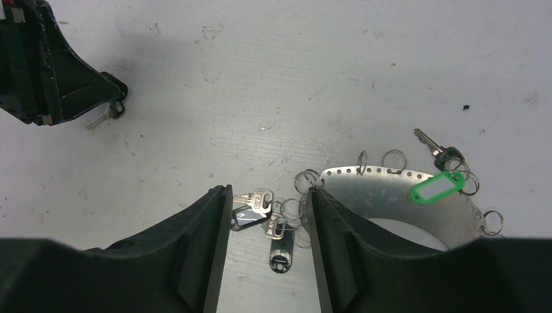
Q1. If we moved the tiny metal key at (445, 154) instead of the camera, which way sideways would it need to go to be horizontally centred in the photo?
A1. left

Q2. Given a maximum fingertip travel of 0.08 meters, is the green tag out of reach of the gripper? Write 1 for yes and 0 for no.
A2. 1

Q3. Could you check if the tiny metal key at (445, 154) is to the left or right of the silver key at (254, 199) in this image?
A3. right

